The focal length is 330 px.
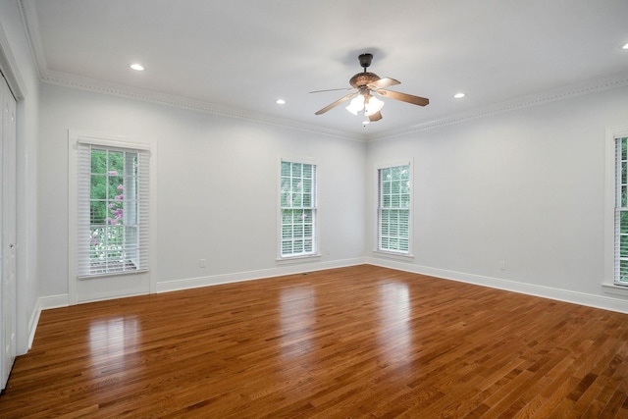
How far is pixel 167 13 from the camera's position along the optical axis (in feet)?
9.06

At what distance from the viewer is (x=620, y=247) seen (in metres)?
3.98

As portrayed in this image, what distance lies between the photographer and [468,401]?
81.1 inches

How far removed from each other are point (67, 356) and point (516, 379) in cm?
348

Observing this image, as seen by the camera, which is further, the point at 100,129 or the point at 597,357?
the point at 100,129

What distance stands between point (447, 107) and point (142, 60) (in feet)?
14.4

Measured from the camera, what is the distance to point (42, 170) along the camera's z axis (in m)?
3.91

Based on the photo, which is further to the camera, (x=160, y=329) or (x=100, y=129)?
(x=100, y=129)

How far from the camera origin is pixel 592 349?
2.83 m

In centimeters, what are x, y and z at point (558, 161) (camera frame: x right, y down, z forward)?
(334, -66, 445)

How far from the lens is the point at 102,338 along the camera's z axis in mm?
3047

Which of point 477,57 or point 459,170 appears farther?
point 459,170

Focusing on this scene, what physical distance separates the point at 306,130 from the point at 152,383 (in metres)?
4.96

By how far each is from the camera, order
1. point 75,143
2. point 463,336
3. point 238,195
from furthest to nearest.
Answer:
point 238,195
point 75,143
point 463,336

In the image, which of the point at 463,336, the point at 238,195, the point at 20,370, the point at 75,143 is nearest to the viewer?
the point at 20,370

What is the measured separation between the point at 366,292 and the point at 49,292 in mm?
4048

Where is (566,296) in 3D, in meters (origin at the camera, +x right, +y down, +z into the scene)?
(3.36, 1.16, 4.34)

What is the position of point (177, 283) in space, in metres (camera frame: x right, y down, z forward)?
(-2.03, 1.09, 4.83)

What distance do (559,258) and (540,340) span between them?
76.0 inches

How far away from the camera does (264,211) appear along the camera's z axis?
5742 mm

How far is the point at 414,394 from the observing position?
213cm

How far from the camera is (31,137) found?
330 cm

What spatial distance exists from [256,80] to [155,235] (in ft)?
8.39
